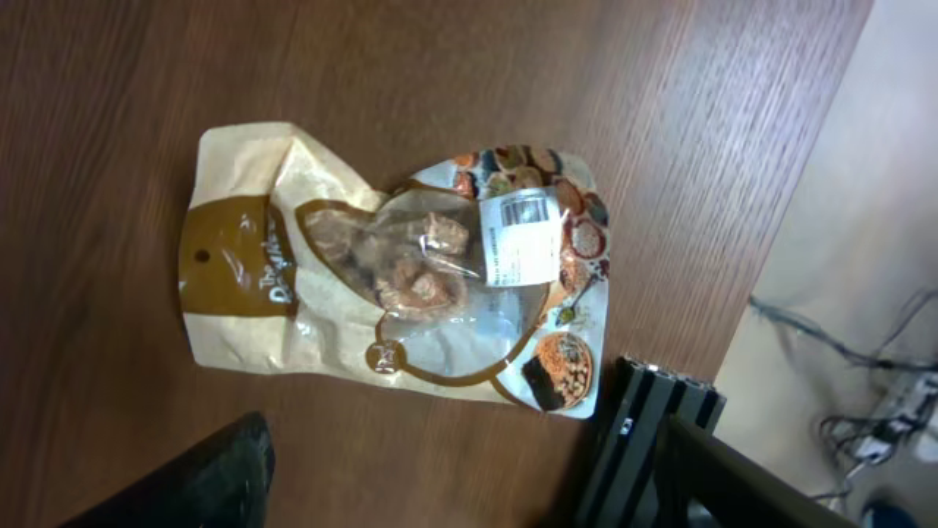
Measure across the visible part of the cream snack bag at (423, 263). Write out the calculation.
Actual size ≈ 21.7 cm
Opposite edges: (183, 231), (607, 289)
Size in pixels = √((607 - 183)² + (289 - 231)²) = 428 px
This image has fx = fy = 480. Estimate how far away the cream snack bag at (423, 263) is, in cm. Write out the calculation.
Depth = focal length · actual size / size in pixels = 480 · 21.7 / 428 = 24.3 cm
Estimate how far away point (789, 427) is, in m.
1.069
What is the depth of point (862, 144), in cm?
98.0
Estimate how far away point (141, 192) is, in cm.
27.8
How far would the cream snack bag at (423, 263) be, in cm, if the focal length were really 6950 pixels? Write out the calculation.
Depth = focal length · actual size / size in pixels = 6950 · 21.7 / 428 = 352.4 cm
